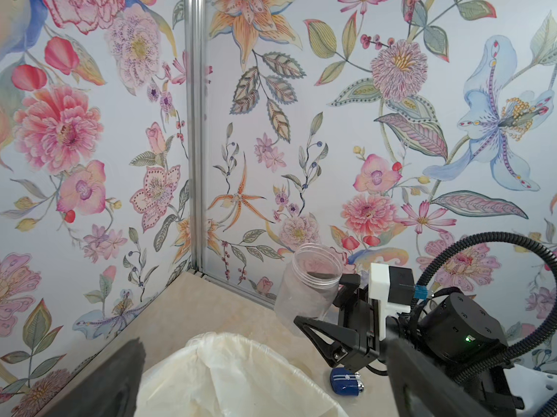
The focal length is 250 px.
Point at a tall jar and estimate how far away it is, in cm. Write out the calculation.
Location: (315, 268)
Endpoints: (282, 276), (332, 301)
Size in pixels = sqrt((332 - 282)^2 + (301 - 276)^2) = 56 px
Actual size: about 7.1 cm
Depth = focal length * actual size / size in pixels = 250 * 7.1 / 56 = 31.7 cm
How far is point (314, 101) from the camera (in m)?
0.54
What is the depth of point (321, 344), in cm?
32.6
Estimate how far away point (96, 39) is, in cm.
39.8
